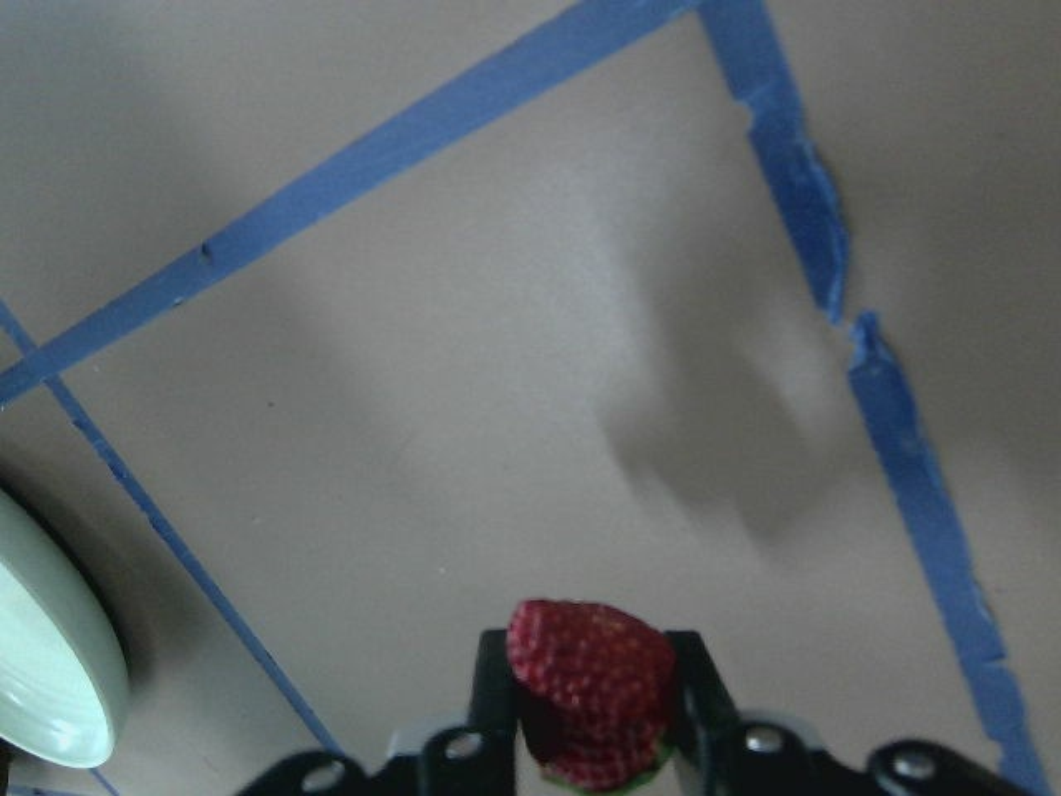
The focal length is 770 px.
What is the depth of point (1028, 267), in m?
0.121
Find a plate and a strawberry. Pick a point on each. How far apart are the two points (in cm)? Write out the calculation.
Plate: pixel (63, 679), depth ≈ 35.8 cm
Strawberry: pixel (591, 667), depth ≈ 12.9 cm
Offset in the image plane ≈ 24.5 cm
Depth offset = 35.8 - 12.9 = 22.9 cm
Straight-line distance = √(offset in the image plane² + depth offset²) = √(24.5² + 22.9²) = 33.5 cm
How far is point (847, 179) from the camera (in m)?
0.126
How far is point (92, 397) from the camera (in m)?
0.246
